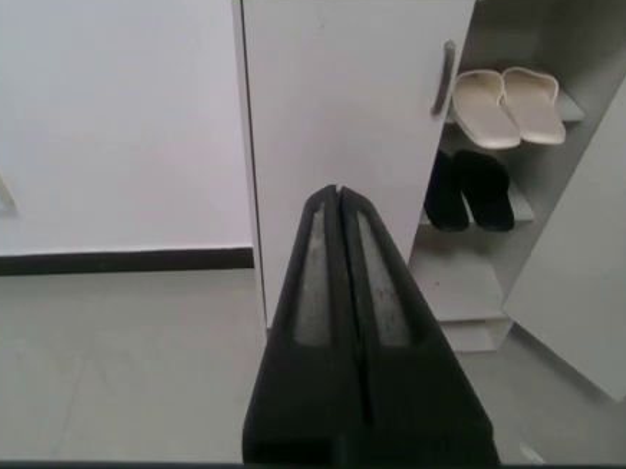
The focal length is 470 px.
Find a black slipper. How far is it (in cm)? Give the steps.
Pixel: (484, 175)
Endpoints: (465, 196), (509, 183)
Size in pixels = √((509 - 465)² + (196 - 183)²) = 46 px
True size ≈ 9.1 cm
Distance = focal length · true size / size in pixels = 470 · 9.1 / 46 = 93.0 cm
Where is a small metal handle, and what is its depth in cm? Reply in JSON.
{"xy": [450, 43], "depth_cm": 54.1}
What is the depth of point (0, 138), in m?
0.940
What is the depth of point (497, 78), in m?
0.709
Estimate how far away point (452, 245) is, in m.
1.117
